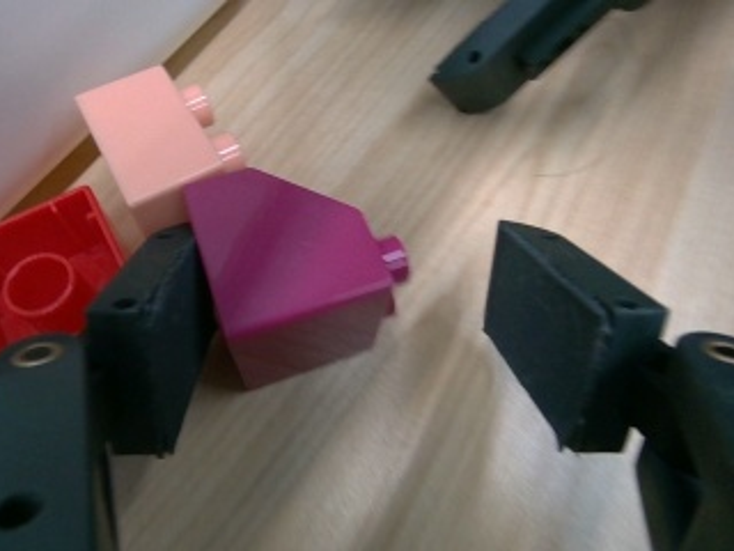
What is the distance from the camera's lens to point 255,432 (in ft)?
0.326

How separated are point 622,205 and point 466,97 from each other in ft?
0.161

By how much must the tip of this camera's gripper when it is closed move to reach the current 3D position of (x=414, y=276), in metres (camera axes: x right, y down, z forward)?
(0.016, 0.005, 0.012)

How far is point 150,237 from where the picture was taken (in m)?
0.084

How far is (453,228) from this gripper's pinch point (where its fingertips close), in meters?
0.034

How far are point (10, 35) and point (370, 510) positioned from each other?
0.112 m

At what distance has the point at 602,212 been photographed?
134 mm

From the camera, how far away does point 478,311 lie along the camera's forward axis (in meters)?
0.117

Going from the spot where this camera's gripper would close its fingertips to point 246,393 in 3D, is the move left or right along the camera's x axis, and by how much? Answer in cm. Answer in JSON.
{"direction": "left", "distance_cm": 2.0}

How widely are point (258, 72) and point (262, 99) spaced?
0.011 metres

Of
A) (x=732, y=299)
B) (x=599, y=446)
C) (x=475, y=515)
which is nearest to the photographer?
(x=599, y=446)

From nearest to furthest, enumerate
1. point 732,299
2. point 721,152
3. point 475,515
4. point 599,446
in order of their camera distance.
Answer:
1. point 599,446
2. point 475,515
3. point 732,299
4. point 721,152

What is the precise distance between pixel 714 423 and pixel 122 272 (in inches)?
2.96

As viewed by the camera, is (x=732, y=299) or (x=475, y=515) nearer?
(x=475, y=515)

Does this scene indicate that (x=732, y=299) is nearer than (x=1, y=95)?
No

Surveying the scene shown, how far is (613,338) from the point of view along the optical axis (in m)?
0.066

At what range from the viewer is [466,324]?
0.115 metres

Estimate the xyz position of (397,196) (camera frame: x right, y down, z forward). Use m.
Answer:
(0.008, -0.020, 0.130)

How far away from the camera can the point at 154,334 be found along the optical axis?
6.3 centimetres

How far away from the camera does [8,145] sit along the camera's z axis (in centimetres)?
9.7

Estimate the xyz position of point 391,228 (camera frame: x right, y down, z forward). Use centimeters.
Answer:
(0.6, -1.2, 12.5)

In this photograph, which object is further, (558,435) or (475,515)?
(475,515)

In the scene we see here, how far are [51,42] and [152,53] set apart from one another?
3.3 centimetres

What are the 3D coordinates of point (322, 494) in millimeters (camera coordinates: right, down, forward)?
(-9, 42, 95)

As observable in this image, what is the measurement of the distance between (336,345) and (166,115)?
0.055m

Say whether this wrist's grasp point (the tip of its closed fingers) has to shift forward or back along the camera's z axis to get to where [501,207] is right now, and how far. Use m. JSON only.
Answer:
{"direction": "forward", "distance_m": 0.024}

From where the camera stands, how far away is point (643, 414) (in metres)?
0.067
